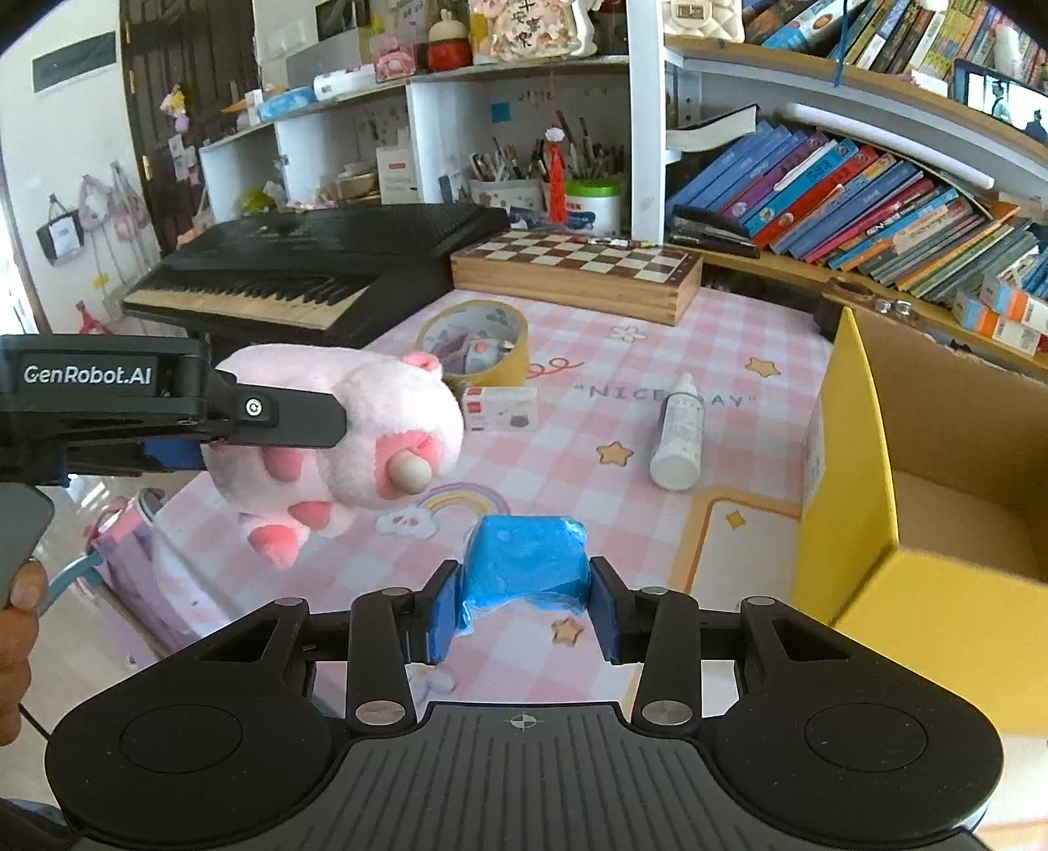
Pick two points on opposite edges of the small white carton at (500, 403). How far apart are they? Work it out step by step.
True span ≈ 3.4 cm
Endpoints: (500, 386), (501, 430)
Apparent span = √((501 − 500)² + (430 − 386)²) = 44 px
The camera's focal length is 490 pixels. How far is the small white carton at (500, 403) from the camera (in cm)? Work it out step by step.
Distance from the camera = focal length × true span ÷ apparent span = 490 × 3.4 ÷ 44 = 37.9 cm
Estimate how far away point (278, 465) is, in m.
0.152
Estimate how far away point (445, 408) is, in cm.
18.1
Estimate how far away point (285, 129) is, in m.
0.811
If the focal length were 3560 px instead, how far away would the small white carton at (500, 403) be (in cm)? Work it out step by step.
Distance from the camera = focal length × true span ÷ apparent span = 3560 × 3.4 ÷ 44 = 275.1 cm
